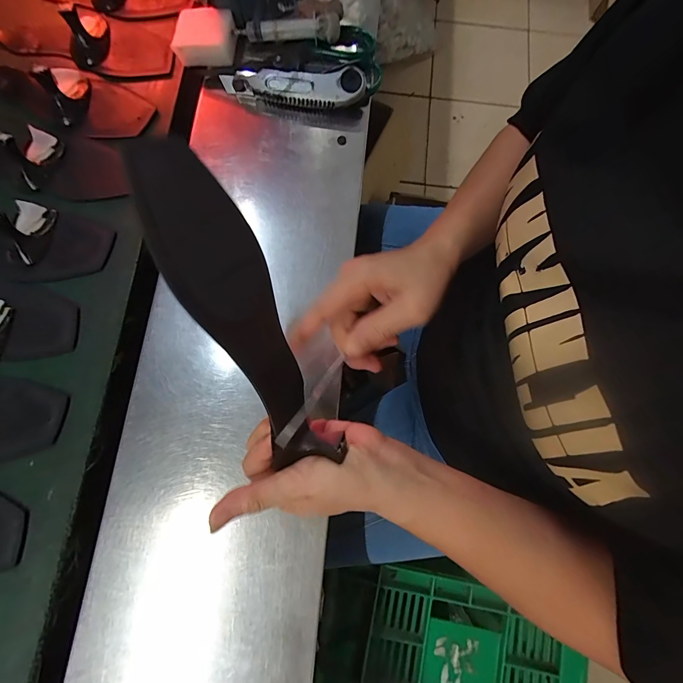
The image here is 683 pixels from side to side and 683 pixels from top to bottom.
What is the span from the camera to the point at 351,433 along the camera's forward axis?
27.0 centimetres

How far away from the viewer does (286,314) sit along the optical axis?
0.35 metres

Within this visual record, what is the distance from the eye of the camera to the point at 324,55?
426 mm

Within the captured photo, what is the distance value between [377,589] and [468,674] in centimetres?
17.2

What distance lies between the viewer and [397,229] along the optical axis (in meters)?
0.48

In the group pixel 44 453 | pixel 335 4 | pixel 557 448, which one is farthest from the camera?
pixel 335 4

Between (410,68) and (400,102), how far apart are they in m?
0.21

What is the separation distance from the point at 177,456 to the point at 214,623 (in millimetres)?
139

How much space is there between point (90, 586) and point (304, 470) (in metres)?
0.23

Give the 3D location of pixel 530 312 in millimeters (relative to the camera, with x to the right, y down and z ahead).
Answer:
(124, -19, 231)

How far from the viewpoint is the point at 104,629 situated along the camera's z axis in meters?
0.29

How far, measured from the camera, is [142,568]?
301 mm

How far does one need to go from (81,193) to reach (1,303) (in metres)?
0.14

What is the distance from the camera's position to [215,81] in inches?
16.30

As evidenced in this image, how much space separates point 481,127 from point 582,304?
5.193ft

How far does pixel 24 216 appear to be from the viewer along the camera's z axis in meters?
0.38

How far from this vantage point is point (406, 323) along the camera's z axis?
25.9cm

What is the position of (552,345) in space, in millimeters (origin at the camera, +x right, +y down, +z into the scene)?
(127, 2, 213)

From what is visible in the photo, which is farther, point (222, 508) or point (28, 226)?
point (28, 226)

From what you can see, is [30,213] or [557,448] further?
[30,213]

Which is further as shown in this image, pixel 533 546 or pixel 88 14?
pixel 88 14

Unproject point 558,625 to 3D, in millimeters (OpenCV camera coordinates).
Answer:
(150, 196, 244)

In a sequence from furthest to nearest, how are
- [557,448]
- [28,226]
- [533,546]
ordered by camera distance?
[28,226] → [533,546] → [557,448]
